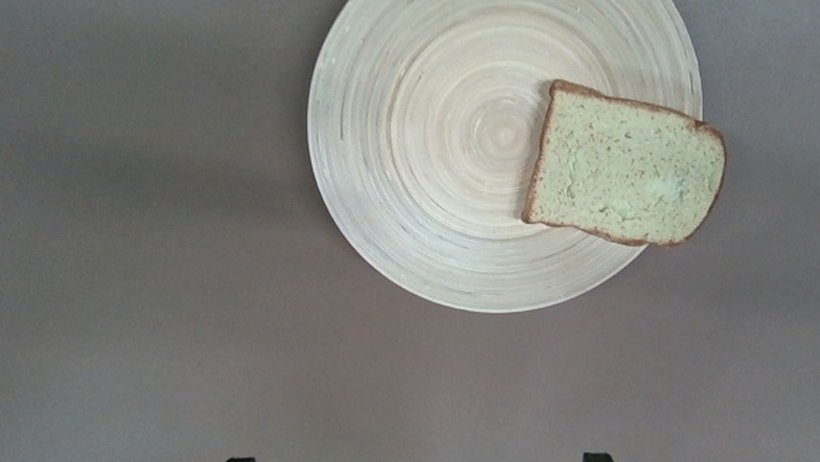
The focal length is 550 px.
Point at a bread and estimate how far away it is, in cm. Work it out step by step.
Pixel: (628, 173)
Opposite edges: (540, 150), (719, 190)
Size in pixels = √((719 - 540)² + (190 - 150)²) = 183 px
Real size ≈ 14.0 cm
Distance = focal length × real size / size in pixels = 550 × 14.0 / 183 = 42.1 cm
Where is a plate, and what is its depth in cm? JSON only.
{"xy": [445, 50], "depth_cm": 41.8}
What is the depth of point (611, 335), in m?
0.554
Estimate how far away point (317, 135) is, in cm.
41.3
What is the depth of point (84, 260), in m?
0.487
